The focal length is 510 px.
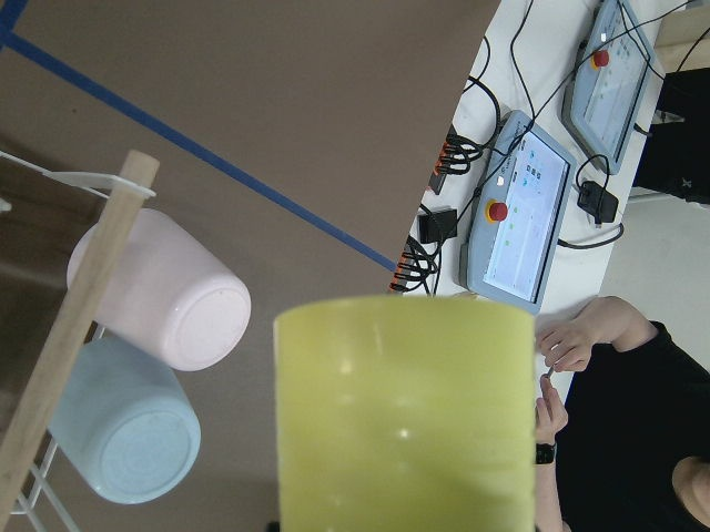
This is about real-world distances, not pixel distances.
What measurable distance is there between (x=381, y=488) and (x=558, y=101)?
37.82 inches

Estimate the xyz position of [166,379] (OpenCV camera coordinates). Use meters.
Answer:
(-0.103, 0.063, 0.279)

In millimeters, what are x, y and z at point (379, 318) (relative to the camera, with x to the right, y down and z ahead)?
(4, 10, 92)

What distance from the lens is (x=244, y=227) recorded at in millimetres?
450

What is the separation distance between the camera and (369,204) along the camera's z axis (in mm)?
536

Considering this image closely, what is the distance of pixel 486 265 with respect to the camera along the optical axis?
79.4 centimetres

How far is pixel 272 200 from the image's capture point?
1.522 feet

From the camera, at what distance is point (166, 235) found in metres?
0.285

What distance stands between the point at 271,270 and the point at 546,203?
588mm

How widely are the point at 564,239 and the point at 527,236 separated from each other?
0.174 metres

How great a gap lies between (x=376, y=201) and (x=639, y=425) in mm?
914

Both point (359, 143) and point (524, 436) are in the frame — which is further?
point (359, 143)

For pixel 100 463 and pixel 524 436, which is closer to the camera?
pixel 524 436

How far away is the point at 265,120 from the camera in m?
0.449

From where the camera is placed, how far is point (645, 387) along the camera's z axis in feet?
3.679

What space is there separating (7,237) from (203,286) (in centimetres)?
17.4

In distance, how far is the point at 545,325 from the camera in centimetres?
98.5

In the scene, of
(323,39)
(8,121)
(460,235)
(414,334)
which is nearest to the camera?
(414,334)

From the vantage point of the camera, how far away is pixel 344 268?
20.68 inches

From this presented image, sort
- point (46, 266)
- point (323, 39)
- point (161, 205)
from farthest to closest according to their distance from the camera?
point (323, 39)
point (161, 205)
point (46, 266)

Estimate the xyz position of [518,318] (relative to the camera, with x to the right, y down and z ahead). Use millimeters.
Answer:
(32, 11, 102)

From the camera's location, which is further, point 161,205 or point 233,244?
point 233,244

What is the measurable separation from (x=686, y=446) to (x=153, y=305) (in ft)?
3.831
